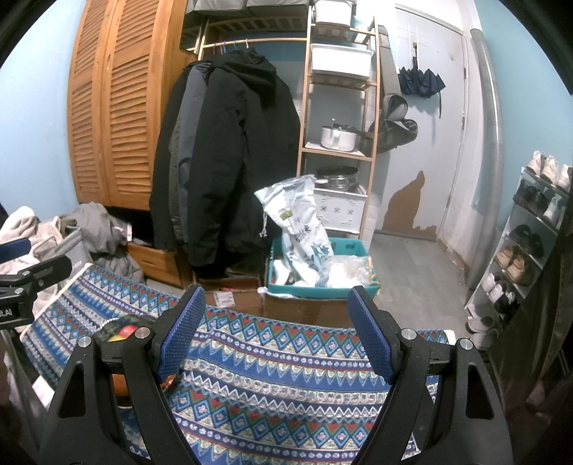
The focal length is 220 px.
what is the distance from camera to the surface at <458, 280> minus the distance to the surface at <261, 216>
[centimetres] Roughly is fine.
43cm
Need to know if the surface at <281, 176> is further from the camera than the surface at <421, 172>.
nope
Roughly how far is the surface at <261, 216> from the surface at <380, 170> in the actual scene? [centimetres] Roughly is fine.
74cm
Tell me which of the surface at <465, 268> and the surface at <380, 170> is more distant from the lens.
the surface at <465, 268>
